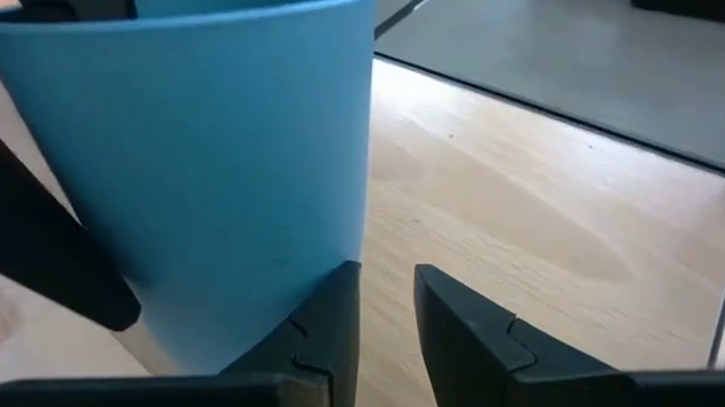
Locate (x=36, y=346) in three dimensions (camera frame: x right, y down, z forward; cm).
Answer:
(-24.1, 10.6, 31.1)

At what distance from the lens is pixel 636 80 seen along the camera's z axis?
5.230 feet

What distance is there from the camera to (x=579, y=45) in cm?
177.3

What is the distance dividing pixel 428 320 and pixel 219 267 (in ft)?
0.151

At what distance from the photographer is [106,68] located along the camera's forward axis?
2.42 inches

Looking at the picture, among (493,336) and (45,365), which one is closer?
(493,336)

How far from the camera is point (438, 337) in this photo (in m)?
0.089

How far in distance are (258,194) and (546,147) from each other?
6.39 inches

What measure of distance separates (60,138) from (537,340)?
84 millimetres

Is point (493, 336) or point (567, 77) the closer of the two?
point (493, 336)

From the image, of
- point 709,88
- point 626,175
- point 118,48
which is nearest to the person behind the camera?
point 118,48

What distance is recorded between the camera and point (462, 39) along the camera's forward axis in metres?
1.873

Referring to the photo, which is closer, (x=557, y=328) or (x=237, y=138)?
(x=237, y=138)

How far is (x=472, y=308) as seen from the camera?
8.1 cm

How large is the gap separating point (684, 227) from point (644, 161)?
1.43 inches

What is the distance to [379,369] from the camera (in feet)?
0.466

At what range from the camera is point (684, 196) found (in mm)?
178

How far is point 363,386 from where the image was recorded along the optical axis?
5.46 inches

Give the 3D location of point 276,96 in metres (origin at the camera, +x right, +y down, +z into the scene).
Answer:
(-0.014, -0.018, 0.072)

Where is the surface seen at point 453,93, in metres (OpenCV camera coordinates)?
(0.048, -0.059, 0.233)

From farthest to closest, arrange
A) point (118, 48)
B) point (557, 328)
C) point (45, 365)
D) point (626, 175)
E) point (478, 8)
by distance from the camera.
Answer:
1. point (478, 8)
2. point (45, 365)
3. point (626, 175)
4. point (557, 328)
5. point (118, 48)

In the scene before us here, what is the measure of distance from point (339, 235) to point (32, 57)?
64mm

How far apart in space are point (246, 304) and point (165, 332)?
22 millimetres
